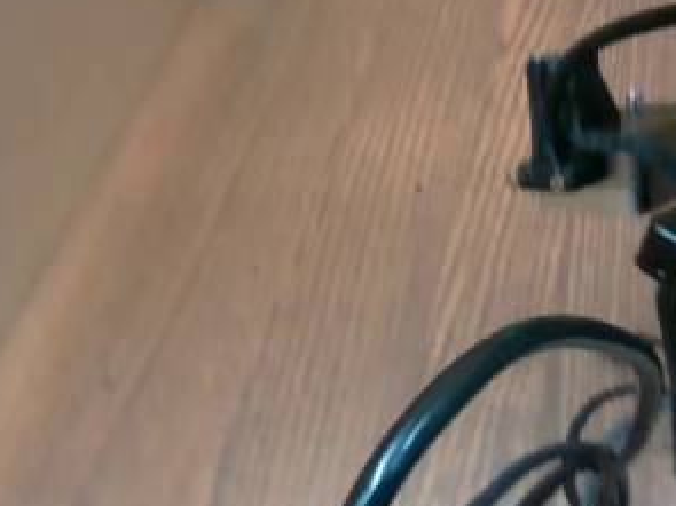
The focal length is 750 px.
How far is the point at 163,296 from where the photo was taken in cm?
56.9

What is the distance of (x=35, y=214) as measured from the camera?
0.65 meters

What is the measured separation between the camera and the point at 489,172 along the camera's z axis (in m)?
0.51

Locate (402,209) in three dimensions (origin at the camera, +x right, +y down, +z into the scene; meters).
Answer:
(0.045, -0.029, 0.524)

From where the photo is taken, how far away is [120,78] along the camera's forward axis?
2.450 ft

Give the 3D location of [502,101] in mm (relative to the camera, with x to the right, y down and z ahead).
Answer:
(120, -109, 551)

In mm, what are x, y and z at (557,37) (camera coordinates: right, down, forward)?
(165, -160, 570)

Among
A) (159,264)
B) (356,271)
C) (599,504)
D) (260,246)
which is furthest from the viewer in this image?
(159,264)

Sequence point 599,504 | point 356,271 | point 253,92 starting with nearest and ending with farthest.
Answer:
point 599,504 → point 356,271 → point 253,92

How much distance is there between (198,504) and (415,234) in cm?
22.3

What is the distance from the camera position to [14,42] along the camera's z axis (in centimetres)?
64.3

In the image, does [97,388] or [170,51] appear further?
[170,51]

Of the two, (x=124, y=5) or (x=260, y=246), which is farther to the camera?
(x=124, y=5)

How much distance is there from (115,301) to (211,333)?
0.358 ft

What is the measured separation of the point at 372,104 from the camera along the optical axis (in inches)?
24.07

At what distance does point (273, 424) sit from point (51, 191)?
34.5 centimetres

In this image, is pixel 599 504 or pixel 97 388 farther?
pixel 97 388

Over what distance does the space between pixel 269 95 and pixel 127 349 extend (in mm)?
265

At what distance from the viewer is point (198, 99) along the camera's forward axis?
725 mm

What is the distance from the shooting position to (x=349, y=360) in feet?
1.51

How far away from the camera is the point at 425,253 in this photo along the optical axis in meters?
0.49

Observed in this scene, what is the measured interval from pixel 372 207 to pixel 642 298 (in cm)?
20.2

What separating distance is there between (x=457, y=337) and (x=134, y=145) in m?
0.41
